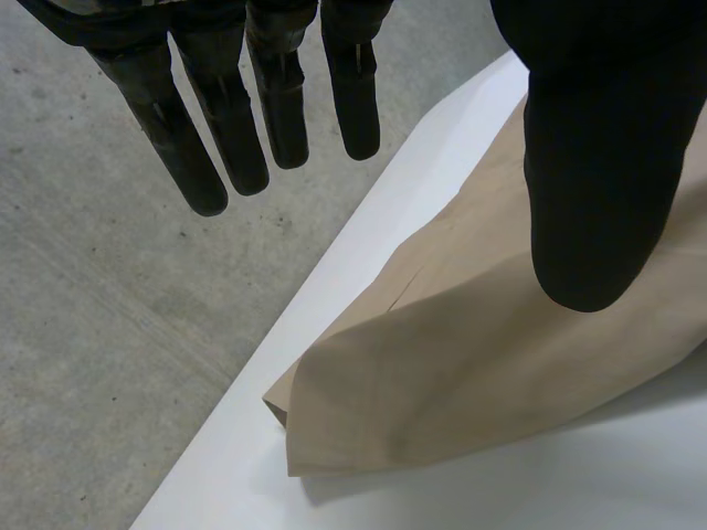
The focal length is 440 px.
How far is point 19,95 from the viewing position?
43.8cm

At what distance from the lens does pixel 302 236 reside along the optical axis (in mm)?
605

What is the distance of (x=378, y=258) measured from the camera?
1.416ft

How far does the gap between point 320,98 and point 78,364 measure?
512mm

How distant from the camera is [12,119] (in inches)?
16.87

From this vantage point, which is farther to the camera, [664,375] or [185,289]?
[185,289]

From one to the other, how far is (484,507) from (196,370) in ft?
1.286

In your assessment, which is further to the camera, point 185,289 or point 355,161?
point 355,161

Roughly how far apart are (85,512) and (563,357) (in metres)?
0.431

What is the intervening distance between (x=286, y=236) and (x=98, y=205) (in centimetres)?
22.4

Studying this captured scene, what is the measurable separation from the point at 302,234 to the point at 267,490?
0.386 m

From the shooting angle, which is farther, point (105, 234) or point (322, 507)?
point (105, 234)

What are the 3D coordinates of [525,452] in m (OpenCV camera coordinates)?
(0.061, 0.065, 0.153)

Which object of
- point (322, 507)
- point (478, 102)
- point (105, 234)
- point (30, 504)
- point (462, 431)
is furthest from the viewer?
point (478, 102)

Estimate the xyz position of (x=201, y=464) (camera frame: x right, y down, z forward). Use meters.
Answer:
(-0.135, 0.173, 0.380)

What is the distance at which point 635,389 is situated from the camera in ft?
0.464

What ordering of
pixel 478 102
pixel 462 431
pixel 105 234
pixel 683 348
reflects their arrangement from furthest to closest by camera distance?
pixel 478 102 > pixel 105 234 > pixel 462 431 > pixel 683 348

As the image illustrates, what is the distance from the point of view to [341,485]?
21.8cm

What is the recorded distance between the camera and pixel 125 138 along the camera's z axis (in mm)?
491

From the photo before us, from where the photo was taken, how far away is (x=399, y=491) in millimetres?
184

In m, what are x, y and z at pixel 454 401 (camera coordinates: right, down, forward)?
(0.042, 0.056, 0.181)

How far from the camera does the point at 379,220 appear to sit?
53.2 centimetres

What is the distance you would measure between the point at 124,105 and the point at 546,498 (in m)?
0.557
